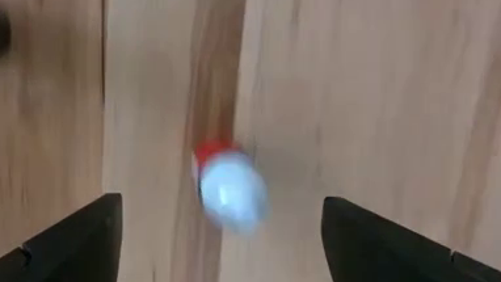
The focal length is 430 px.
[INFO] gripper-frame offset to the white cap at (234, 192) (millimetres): right by 1; up by 7; forward by 1
